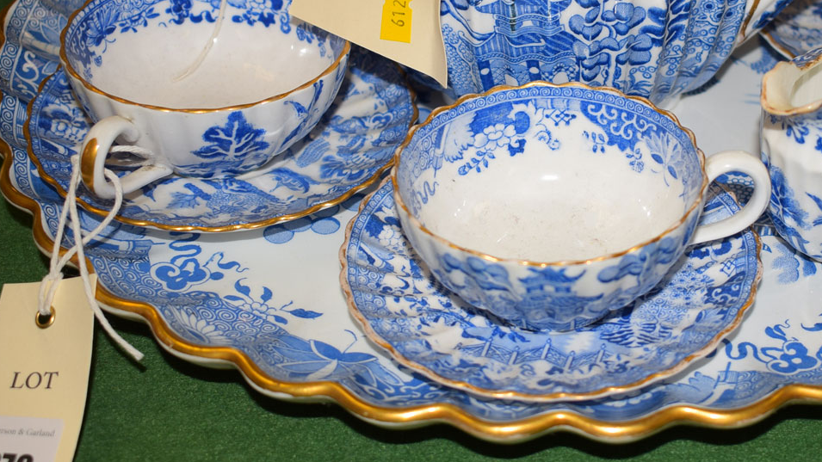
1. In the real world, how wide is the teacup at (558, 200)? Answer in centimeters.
8.5 cm
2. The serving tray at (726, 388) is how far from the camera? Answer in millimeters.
575 mm
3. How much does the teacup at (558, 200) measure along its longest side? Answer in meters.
0.130 m
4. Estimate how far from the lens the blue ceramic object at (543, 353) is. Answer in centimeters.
57.6 cm
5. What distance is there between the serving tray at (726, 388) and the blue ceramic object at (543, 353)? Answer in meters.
0.062 m
